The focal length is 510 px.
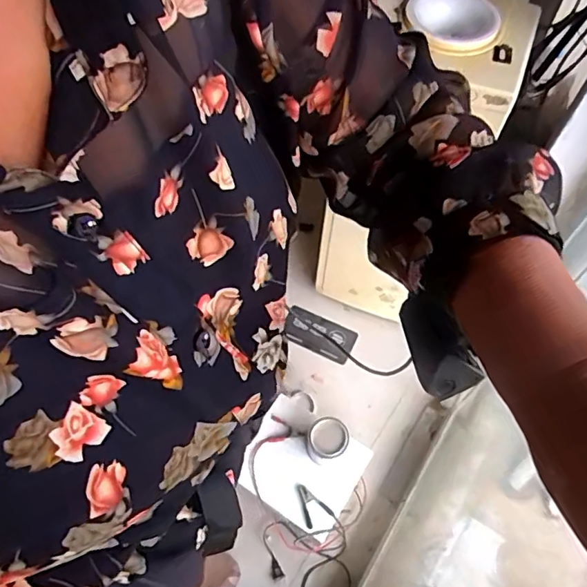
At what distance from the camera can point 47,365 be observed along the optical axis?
0.652 feet

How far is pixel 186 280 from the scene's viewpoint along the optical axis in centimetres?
25.2

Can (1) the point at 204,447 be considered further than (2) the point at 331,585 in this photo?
No

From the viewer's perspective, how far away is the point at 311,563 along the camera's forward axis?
4.148 feet

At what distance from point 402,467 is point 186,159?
133.8cm

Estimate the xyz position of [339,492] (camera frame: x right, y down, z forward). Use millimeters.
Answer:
(108, 470, 1212)

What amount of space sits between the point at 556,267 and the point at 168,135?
20.0cm

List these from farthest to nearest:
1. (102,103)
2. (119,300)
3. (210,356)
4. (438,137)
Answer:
1. (438,137)
2. (210,356)
3. (119,300)
4. (102,103)

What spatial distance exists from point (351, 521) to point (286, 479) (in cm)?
22.8

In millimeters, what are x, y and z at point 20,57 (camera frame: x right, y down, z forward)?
(-91, -79, 171)

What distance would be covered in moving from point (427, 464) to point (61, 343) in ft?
4.50

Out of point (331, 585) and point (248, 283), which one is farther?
point (331, 585)

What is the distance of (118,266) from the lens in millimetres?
220

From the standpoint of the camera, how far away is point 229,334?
285mm

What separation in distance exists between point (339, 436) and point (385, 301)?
0.48 m

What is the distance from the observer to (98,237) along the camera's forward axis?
0.678ft

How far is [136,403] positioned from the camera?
0.765 ft

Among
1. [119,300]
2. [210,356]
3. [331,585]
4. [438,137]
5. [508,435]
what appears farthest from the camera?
[508,435]

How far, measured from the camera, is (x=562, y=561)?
4.009 ft

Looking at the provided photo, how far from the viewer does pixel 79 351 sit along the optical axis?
0.20 meters

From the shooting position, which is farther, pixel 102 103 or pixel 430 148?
pixel 430 148

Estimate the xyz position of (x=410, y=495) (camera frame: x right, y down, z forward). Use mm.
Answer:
(307, 530, 1347)

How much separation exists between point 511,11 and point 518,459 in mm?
1085
